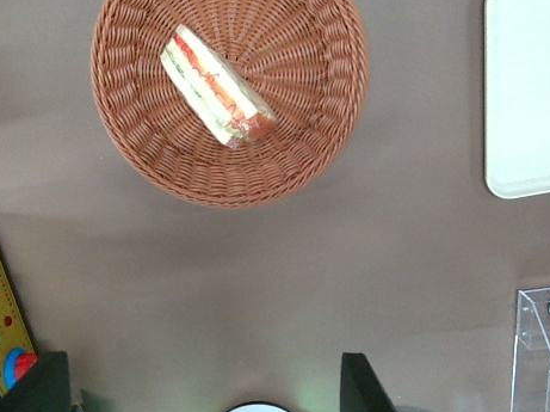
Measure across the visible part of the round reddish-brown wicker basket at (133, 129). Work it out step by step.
Actual span ~ 28.9 cm
Edge pixels: (91, 63), (366, 63)
Span in the image = 366 - 91 = 275 px
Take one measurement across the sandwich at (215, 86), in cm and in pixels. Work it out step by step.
Actual span ~ 5.5 cm
Edge pixels: (192, 109), (232, 70)
Span in the image = sqrt((232 - 192)**2 + (109 - 70)**2) = 56 px
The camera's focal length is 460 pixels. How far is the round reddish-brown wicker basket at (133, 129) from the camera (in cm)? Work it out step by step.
Distance = focal length * actual span / span in the image = 460 * 28.9 / 275 = 48.3 cm
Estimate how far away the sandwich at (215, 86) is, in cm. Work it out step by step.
Distance = focal length * actual span / span in the image = 460 * 5.5 / 56 = 45.2 cm
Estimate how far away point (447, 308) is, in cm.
65.2
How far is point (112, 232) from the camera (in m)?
0.616
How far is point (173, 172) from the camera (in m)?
0.546
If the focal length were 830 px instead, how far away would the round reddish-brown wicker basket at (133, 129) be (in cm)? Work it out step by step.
Distance = focal length * actual span / span in the image = 830 * 28.9 / 275 = 87.2 cm
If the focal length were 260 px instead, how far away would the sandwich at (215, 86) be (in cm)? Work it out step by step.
Distance = focal length * actual span / span in the image = 260 * 5.5 / 56 = 25.5 cm
